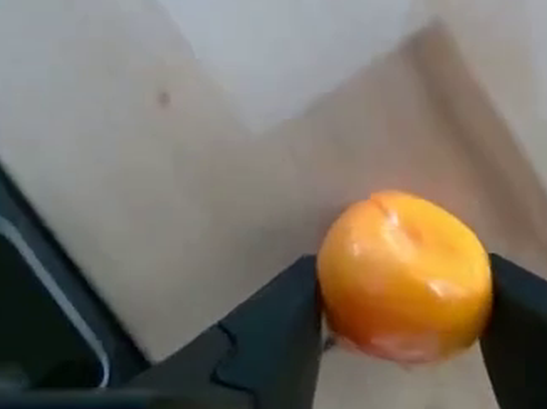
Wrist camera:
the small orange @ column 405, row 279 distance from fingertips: 0.026 meters
